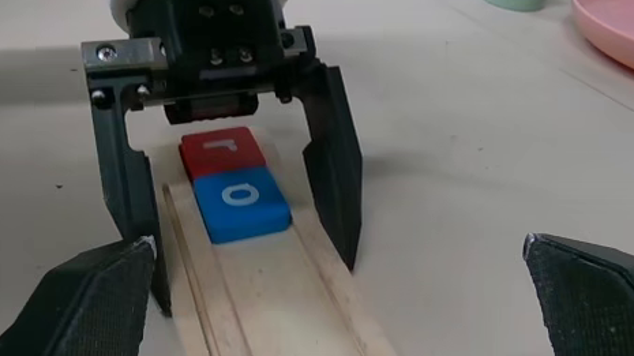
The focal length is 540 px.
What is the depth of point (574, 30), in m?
0.401
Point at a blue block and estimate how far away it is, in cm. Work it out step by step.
Location: (243, 205)
Opposite edges: (202, 212), (283, 195)
Apparent size = sqrt((283 - 202)^2 + (212 - 195)^2) = 83 px
Actual size: about 3.1 cm
Depth = focal length * actual size / apparent size = 540 * 3.1 / 83 = 20.2 cm
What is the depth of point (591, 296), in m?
0.080
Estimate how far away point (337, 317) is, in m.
0.176
